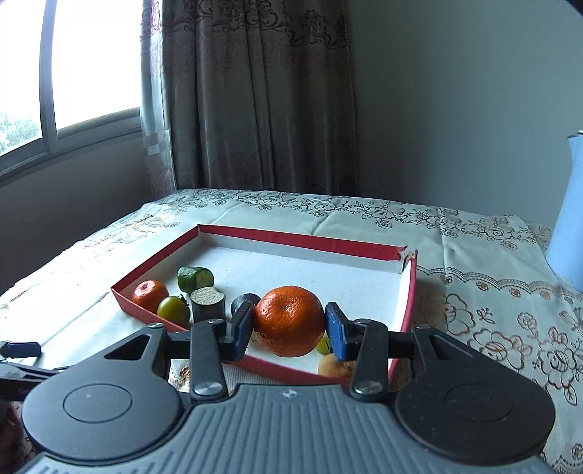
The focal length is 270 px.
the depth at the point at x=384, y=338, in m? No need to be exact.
Roughly 0.08 m

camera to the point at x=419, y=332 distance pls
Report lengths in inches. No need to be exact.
Roughly 3 in

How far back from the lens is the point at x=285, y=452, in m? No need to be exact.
Roughly 0.04 m

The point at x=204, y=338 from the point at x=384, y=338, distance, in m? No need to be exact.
Roughly 0.06 m

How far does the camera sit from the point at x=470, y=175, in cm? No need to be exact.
Roughly 85 cm

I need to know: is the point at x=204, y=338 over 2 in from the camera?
Yes

